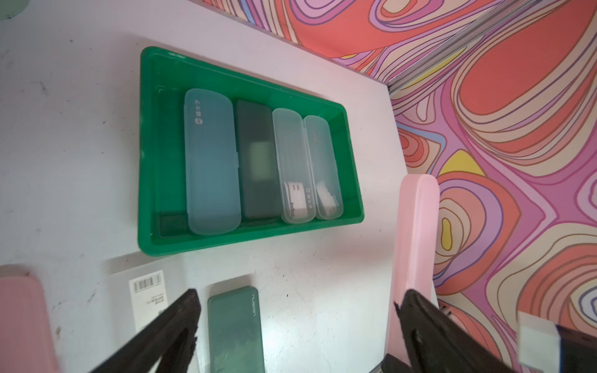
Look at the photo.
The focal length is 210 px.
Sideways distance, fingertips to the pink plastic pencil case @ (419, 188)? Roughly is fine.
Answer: For the pink plastic pencil case @ (419, 188): 11 cm right.
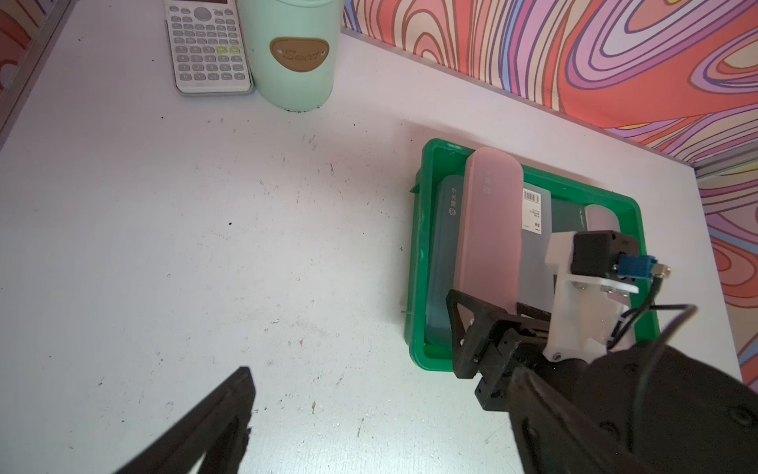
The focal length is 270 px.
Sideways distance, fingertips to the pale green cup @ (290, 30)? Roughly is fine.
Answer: For the pale green cup @ (290, 30): 8 cm left.
